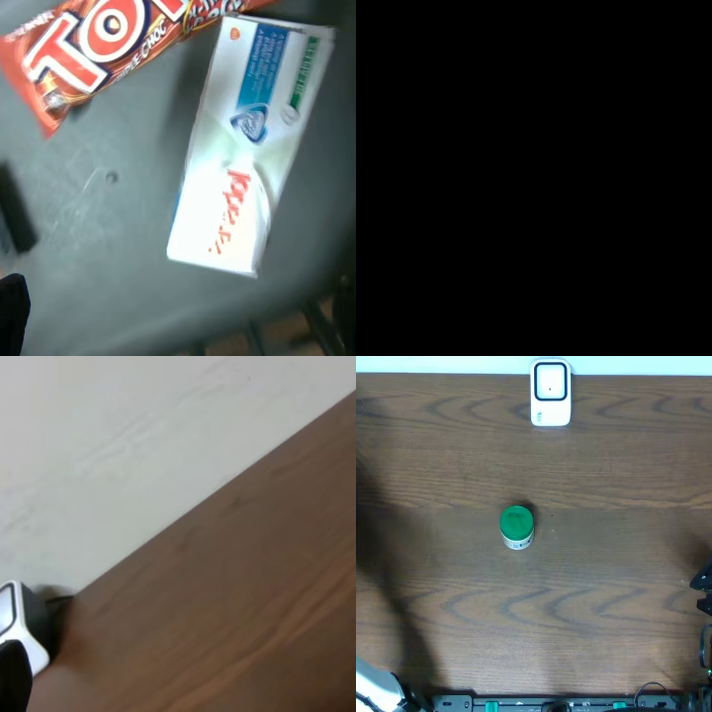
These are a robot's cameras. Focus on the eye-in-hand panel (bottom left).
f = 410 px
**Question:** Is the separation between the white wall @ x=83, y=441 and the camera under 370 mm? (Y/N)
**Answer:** N

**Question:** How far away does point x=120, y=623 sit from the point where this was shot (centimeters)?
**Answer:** 50.0 cm

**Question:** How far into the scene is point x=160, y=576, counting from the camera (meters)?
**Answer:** 0.526 m

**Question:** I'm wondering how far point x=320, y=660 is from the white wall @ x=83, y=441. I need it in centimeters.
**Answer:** 42.5 cm

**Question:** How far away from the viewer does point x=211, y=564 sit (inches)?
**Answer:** 18.6 in

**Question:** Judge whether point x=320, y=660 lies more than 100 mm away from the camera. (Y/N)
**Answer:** Y

